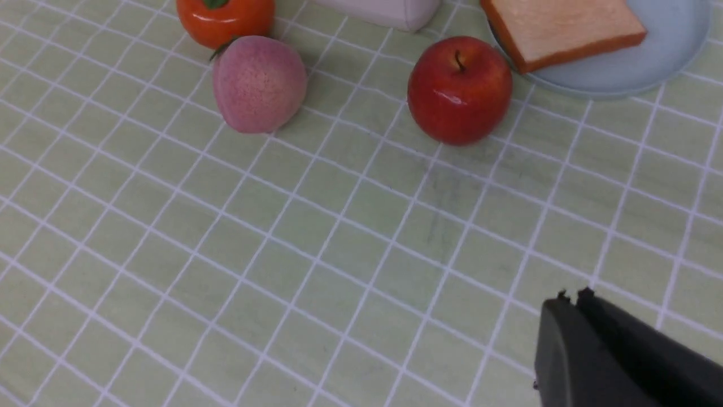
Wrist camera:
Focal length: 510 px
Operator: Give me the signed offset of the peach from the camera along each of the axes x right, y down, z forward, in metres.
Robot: (-0.089, -0.112, 0.406)
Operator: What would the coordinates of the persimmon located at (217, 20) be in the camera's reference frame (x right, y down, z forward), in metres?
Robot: (-0.139, -0.171, 0.459)
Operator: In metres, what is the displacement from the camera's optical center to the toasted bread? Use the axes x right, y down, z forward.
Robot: (0.145, -0.145, 0.412)
